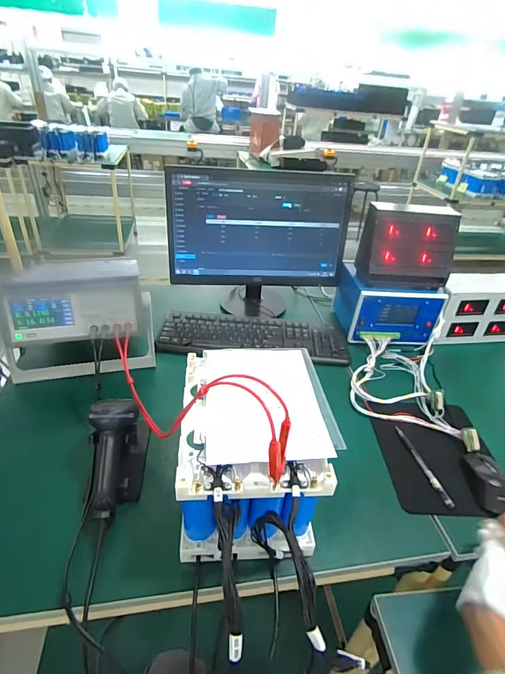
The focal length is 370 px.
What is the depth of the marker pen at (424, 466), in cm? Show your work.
Edges: (395, 428), (453, 508)
Actual size across the line of sight ≈ 17.0 cm
Size in pixels = √((453 − 395)² + (508 − 428)²) = 99 px
Distance from the camera = focal length × actual size / size in pixels = 370 × 17.0 / 99 = 63.5 cm
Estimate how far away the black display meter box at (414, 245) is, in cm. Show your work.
Edges: (358, 246), (455, 245)
Actual size across the line of sight ≈ 22.0 cm
Size in pixels = √((455 − 358)² + (246 − 245)²) = 97 px
Distance from the camera = focal length × actual size / size in pixels = 370 × 22.0 / 97 = 83.9 cm
